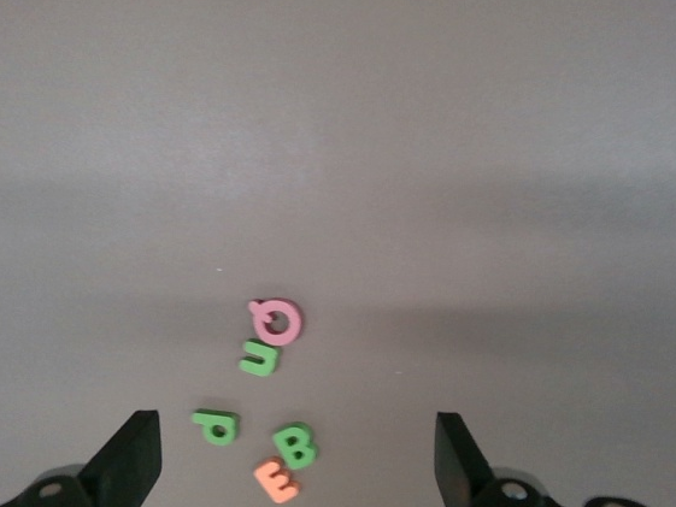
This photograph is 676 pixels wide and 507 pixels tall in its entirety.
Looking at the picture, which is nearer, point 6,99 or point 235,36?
point 235,36

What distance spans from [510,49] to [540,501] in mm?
265

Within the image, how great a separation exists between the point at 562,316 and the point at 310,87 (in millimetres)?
223

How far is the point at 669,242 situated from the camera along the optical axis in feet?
0.972

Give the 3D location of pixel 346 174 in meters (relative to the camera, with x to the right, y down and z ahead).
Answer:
(0.005, -0.052, 0.308)

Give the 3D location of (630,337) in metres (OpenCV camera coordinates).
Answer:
(0.192, 0.055, 0.307)

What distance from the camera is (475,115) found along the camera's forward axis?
0.295 metres

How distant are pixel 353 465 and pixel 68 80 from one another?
340mm

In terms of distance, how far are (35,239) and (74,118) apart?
0.094 metres

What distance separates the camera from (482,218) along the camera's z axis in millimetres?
305

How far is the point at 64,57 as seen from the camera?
1.030 feet

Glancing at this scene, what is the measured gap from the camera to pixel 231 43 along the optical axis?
302 mm

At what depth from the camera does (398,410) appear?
331mm

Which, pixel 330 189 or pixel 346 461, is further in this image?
pixel 346 461

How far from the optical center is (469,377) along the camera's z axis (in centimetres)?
32.2

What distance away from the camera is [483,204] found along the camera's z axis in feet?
0.995

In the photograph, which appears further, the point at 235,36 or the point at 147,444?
the point at 235,36

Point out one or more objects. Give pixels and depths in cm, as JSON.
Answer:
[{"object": "orange letter", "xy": [277, 483], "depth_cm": 34.1}]
